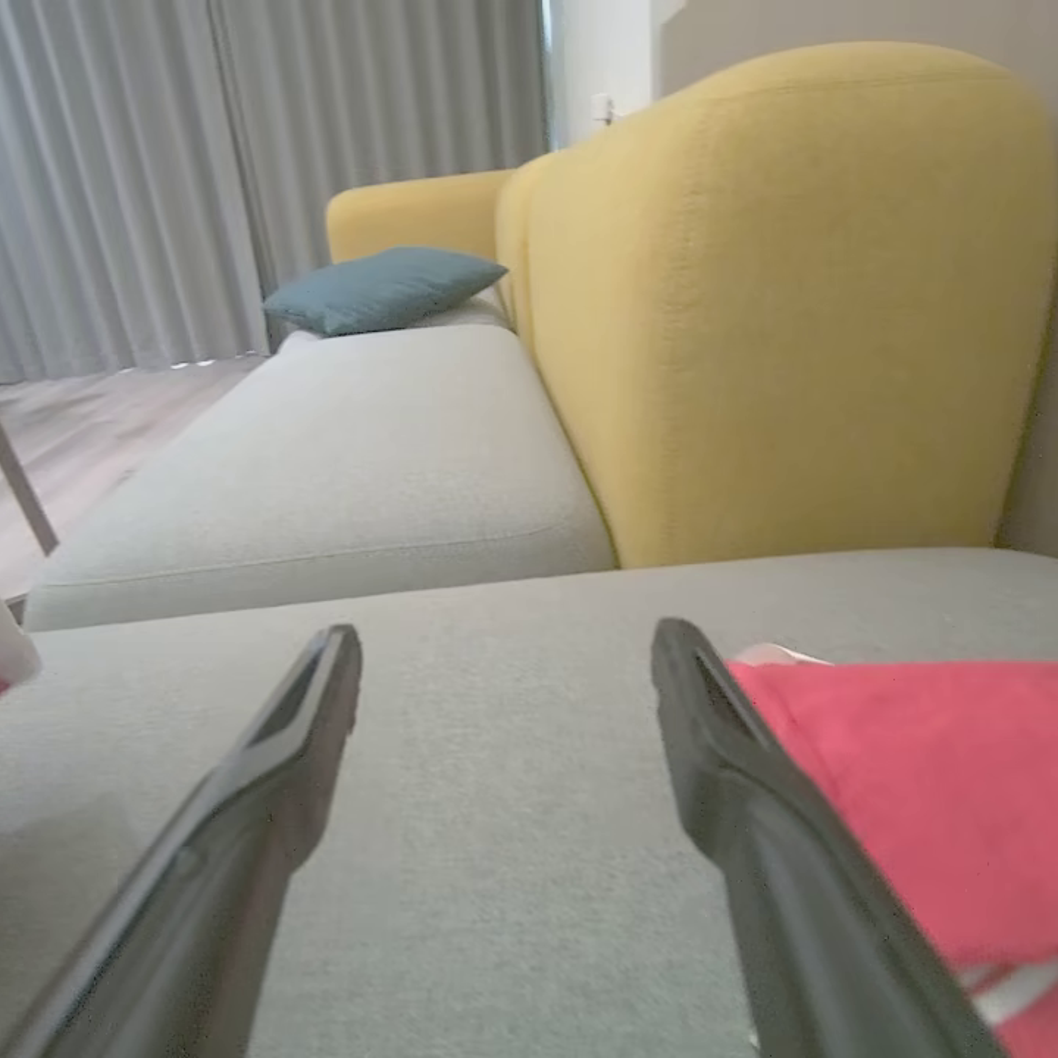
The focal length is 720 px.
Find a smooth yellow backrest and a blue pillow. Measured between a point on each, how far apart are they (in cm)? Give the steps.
Smooth yellow backrest: pixel (791, 232), depth ≈ 48.6 cm
Blue pillow: pixel (398, 284), depth ≈ 167.4 cm
Gap across the image ≈ 62.8 cm
Depth gap = 167.4 − 48.6 = 118.8 cm
Straight-line distance = √(gap across the image² + depth gap²) = √(62.8² + 118.8²) = 134.4 cm
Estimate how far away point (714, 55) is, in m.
1.23
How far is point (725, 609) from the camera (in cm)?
42.4
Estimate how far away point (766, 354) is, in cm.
52.2
